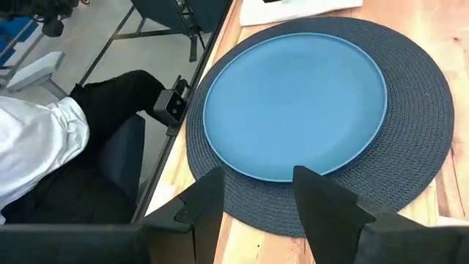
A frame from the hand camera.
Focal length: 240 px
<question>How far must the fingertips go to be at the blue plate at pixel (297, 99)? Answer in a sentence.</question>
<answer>The blue plate at pixel (297, 99) sits 28.1 cm from the gripper's fingertips.</answer>
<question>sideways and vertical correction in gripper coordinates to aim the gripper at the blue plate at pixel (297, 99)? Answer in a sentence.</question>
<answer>The gripper should go 8.4 cm to the right and 2.4 cm down.</answer>
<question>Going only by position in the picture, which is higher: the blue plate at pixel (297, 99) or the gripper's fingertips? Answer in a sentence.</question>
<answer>In the picture, the blue plate at pixel (297, 99) appears higher than the gripper's fingertips.</answer>
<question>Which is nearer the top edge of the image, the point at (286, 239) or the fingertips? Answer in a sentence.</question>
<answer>The fingertips are nearer the top of the image than the point at (286, 239).</answer>
